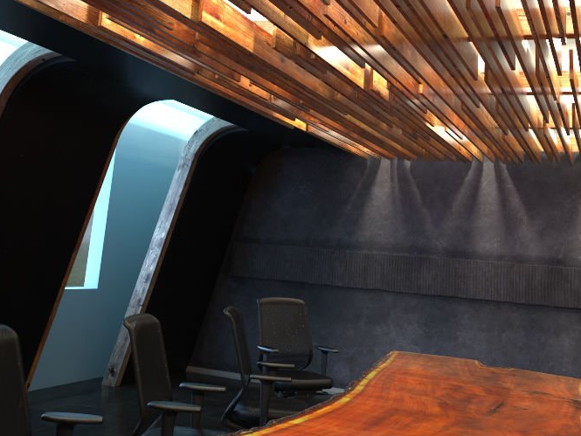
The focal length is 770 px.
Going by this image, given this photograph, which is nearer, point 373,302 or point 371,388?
point 371,388

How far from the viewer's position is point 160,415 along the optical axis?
196 inches

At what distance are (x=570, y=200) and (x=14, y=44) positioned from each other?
6554 millimetres

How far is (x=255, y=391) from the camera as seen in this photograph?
32.3 ft

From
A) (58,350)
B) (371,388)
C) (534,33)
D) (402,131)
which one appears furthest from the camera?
(58,350)

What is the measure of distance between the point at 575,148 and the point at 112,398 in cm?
599

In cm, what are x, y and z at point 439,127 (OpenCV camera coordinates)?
(151, -91, 774)

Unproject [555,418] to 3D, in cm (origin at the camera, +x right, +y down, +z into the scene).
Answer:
(159, 118, 494)

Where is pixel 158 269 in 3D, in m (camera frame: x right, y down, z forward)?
(-1.57, 0.59, 9.44)

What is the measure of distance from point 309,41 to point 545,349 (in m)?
5.92

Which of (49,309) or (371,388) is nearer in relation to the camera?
(371,388)

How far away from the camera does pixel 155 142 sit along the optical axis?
10.6m

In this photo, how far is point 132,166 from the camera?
10.2 metres

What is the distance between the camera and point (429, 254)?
9801mm

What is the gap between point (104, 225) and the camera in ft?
32.1

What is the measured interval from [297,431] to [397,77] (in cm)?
252

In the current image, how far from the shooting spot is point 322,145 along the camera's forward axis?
10135 millimetres

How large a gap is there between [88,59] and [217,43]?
66.6 inches

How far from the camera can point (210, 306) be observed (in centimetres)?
1089

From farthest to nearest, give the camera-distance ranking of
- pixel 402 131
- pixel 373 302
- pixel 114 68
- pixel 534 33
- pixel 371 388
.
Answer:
pixel 373 302 > pixel 402 131 > pixel 114 68 > pixel 371 388 > pixel 534 33

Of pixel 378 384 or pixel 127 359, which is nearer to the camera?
pixel 378 384

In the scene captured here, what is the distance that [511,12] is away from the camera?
13.3 feet

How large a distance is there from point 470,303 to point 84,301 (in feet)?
15.1
